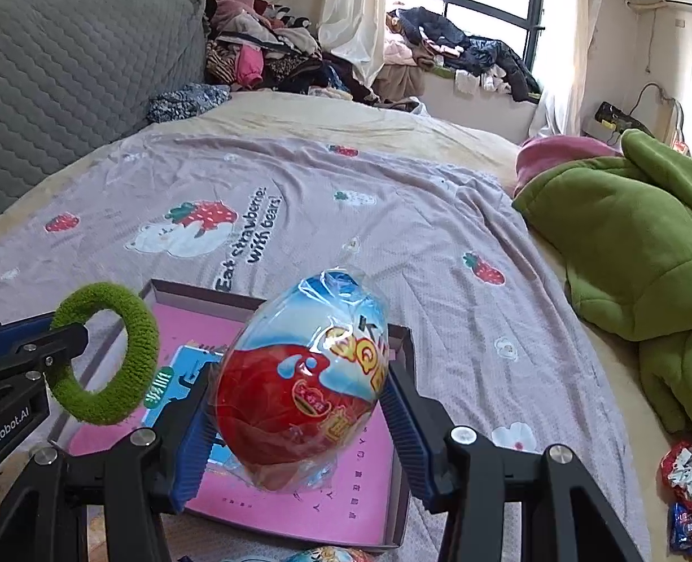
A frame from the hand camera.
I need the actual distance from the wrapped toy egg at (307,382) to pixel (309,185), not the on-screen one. Around 585 millimeters
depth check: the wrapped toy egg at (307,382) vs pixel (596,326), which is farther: Pixel (596,326)
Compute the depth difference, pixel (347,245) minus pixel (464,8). Around -1770 millimeters
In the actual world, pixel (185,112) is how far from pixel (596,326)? Around 1289 millimeters
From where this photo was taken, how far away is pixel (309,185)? Around 626 millimeters
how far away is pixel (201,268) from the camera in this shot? Around 421 millimeters
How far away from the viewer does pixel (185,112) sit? Around 1006 millimeters
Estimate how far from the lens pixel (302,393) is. Around 80 millimeters
